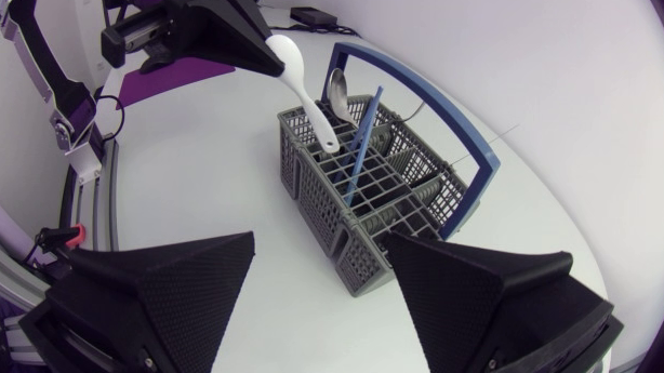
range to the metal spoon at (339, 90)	25 cm
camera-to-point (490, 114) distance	59 cm
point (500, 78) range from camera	52 cm
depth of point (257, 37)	14 cm
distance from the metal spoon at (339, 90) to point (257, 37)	13 cm
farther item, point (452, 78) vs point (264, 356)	Point (452, 78)
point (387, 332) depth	25 cm
